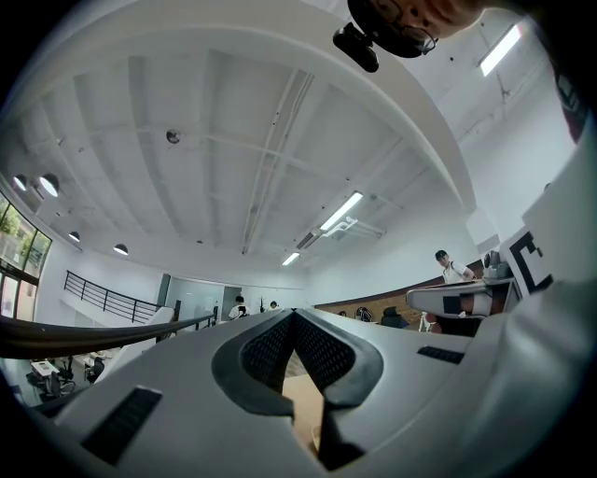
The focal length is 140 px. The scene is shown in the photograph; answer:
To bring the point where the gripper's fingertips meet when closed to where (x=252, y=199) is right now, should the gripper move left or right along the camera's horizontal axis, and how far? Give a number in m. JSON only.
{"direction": "left", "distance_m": 0.845}

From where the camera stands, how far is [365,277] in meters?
3.281

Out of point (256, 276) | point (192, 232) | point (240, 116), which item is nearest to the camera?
point (240, 116)

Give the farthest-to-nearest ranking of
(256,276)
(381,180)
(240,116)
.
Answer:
(256,276) → (381,180) → (240,116)

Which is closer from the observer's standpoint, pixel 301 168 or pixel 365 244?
pixel 301 168

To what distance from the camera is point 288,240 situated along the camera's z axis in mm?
4557

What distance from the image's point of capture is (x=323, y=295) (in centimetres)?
476.5

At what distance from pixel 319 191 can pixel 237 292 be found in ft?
17.231

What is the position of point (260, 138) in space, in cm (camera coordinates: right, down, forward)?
(-49.7, -157.6, 189.6)

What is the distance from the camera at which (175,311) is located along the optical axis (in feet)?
11.377

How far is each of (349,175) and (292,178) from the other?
41.89 inches

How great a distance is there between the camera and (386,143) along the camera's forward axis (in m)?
1.691

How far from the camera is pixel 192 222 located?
3824 millimetres

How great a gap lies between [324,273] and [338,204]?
2901 millimetres

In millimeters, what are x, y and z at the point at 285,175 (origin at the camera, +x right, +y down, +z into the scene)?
(-121, -1173, 2430)

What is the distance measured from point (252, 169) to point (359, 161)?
6.323 ft

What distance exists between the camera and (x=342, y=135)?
176.6cm

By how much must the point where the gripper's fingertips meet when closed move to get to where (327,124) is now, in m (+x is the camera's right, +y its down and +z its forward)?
(0.498, -1.693, 1.538)

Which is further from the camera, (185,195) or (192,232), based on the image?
(192,232)

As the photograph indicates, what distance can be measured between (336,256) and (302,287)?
2189 mm

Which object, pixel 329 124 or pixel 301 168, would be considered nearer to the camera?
pixel 329 124

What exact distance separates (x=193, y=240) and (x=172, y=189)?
2590 mm

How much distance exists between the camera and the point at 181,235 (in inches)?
176.58

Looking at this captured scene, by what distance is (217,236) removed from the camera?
4.531 metres

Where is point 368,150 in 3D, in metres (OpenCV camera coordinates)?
(1.253, -1.452, 1.913)

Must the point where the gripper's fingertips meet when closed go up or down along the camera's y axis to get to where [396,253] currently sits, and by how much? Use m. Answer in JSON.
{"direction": "down", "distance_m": 0.256}

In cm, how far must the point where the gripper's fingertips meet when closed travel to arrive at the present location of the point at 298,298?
586.9
